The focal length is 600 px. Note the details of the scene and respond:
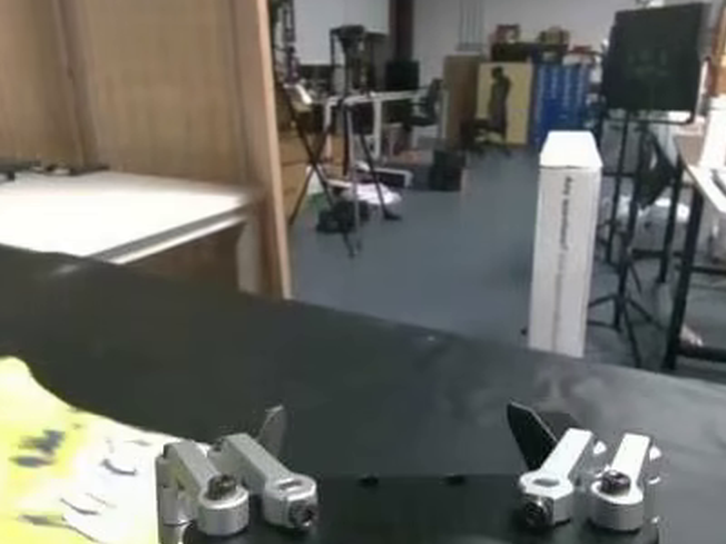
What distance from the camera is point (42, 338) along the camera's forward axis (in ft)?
2.103

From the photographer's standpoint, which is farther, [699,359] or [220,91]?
[699,359]

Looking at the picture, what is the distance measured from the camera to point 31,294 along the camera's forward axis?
2.500 feet

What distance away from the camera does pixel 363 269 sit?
3.303 metres

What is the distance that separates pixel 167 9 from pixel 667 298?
2437 millimetres

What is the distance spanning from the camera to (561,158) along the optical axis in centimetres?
119.7

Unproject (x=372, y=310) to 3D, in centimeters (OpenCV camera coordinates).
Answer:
(4.6, 17.9, 274.8)

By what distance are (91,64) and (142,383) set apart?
1.524 meters

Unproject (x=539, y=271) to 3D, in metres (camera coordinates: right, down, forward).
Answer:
(0.359, -0.002, 1.208)

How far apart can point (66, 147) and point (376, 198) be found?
2.674 meters

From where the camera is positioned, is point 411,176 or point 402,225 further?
point 411,176

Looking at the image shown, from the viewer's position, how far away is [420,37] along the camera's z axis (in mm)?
7709

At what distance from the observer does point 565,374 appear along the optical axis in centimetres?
55.9

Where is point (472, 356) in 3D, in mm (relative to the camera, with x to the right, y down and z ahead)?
(110, 84, 596)

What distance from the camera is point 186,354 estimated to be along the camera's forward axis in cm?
60.2

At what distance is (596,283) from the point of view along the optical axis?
3.080 m

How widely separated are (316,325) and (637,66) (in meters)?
1.787

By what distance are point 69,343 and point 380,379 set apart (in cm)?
33.3

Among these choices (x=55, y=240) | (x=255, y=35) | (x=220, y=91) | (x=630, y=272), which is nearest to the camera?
(x=55, y=240)

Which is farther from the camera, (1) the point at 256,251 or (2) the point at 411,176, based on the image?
(2) the point at 411,176

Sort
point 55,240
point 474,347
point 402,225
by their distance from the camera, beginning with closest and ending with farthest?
point 474,347
point 55,240
point 402,225

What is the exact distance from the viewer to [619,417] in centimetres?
48.9

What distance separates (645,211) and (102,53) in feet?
9.700
